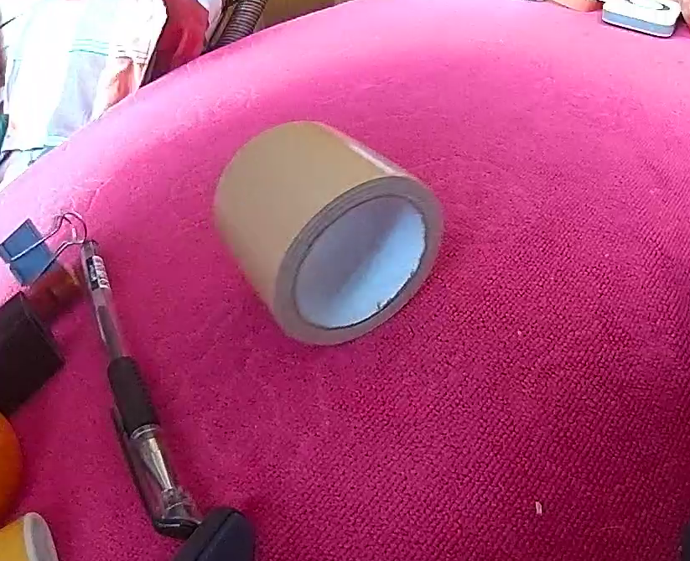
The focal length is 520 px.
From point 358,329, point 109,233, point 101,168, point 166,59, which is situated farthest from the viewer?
point 166,59

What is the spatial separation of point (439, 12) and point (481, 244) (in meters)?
0.31

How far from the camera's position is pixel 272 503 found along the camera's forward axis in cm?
11.0

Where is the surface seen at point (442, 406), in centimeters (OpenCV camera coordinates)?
(2.3, 3.0, 12.1)

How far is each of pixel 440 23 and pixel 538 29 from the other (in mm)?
73

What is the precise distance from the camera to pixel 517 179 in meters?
0.19

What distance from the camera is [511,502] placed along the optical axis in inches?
3.90

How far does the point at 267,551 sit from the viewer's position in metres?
0.10

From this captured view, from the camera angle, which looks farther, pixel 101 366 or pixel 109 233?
pixel 109 233

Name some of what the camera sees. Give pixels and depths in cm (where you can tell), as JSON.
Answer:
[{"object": "pen", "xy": [132, 391], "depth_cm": 13.5}, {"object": "tape", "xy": [329, 231]}]

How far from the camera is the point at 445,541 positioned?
0.314 feet

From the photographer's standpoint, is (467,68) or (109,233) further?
(467,68)

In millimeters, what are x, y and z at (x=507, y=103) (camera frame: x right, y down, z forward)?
(77, -92, 243)

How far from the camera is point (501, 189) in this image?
0.19 m

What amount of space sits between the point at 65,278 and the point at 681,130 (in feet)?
0.94

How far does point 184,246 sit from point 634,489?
0.17 m

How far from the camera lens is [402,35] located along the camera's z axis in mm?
344

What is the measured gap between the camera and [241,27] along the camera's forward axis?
40.5 cm
